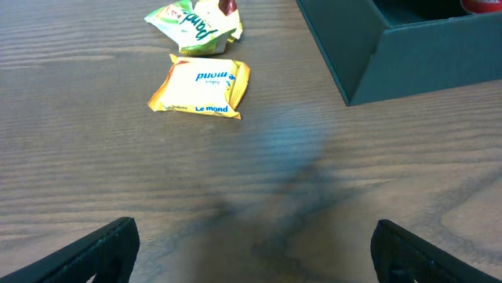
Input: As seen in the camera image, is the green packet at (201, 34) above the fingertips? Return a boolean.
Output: True.
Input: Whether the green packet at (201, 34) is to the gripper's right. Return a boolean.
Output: false
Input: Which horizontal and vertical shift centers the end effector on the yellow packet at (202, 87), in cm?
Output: Translate 4.2 centimeters left and 1.8 centimeters up.
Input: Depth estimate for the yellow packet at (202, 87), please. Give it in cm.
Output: About 21.7 centimeters from the camera.
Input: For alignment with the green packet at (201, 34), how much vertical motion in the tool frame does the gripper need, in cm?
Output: 5.8 centimeters up in the wrist view.
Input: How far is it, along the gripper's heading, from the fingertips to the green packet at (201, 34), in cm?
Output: Approximately 18.5 centimeters.
